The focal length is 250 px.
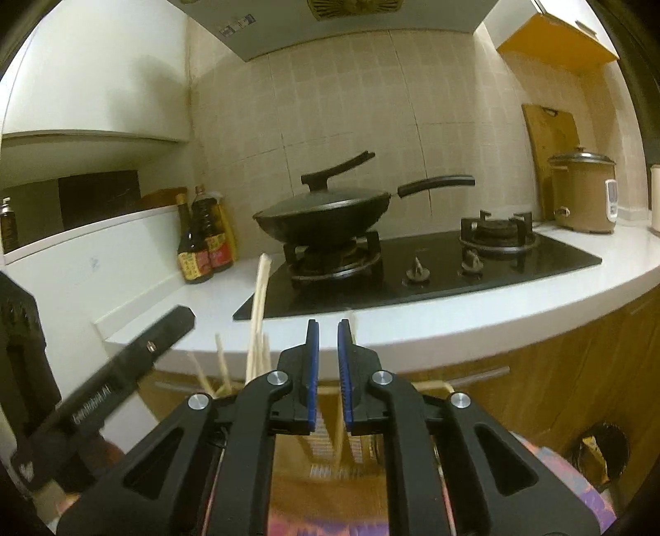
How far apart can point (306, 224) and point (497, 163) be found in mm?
735

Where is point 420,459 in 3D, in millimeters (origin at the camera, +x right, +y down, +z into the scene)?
(21, 45, 44)

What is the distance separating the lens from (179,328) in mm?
136

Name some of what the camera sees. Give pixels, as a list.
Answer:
- holder [330,462]
- thin pale chopstick [351,325]

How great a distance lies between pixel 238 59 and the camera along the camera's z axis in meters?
0.674

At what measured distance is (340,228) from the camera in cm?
47.7

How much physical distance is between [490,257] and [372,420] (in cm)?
49.0

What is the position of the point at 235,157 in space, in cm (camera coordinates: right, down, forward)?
(-33.5, -39.9, 80.4)

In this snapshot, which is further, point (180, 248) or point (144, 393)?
point (180, 248)

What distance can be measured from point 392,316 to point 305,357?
251mm

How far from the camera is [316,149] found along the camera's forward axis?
76.9cm

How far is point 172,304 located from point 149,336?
1.713 feet

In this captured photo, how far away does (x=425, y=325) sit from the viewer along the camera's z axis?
0.947 ft

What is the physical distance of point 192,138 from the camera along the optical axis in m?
0.782

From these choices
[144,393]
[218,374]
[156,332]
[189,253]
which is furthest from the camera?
[189,253]

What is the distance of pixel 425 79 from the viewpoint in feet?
2.088

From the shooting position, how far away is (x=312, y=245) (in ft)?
1.741
